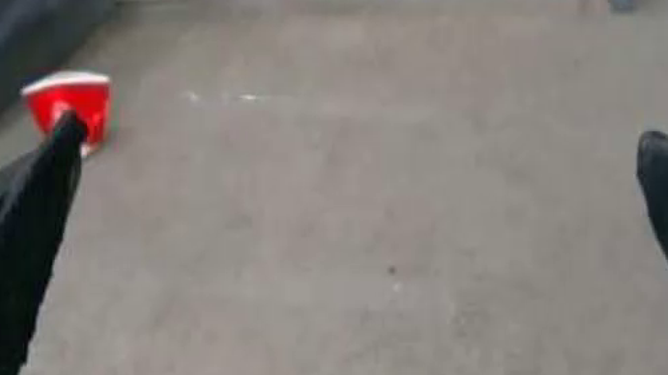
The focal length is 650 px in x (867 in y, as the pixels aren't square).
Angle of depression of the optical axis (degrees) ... 31°
